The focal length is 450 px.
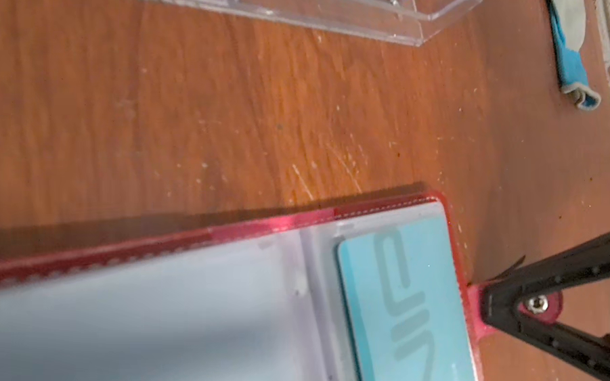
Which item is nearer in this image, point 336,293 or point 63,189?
point 63,189

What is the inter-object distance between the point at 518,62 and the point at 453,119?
122 mm

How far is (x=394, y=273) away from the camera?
0.427ft

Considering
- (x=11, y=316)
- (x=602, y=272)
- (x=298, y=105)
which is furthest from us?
(x=602, y=272)

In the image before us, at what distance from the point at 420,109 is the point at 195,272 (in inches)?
4.65

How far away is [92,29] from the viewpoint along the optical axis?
10.1cm

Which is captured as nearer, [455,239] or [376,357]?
[376,357]

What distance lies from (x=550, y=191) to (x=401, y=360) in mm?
218

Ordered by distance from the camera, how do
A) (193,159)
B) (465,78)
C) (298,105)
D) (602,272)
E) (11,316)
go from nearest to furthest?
(11,316), (193,159), (298,105), (602,272), (465,78)

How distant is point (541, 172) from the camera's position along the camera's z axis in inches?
11.03

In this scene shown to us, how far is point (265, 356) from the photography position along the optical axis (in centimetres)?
10.2

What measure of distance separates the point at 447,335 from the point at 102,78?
114mm

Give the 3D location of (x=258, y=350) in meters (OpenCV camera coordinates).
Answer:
(-0.009, 0.032, 0.101)

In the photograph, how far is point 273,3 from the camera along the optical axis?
0.131 metres

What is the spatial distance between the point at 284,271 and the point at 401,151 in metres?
0.076

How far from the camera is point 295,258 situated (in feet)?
0.369

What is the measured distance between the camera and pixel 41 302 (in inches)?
3.11

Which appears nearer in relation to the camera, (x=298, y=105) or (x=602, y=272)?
(x=298, y=105)

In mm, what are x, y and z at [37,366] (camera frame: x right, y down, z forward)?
(-38, 25, 77)

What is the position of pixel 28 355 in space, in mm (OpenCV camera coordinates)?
(-39, 23, 77)

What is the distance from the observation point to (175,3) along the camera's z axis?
0.114 m

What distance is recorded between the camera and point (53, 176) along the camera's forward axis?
0.297 feet

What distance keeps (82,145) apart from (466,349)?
4.89 inches
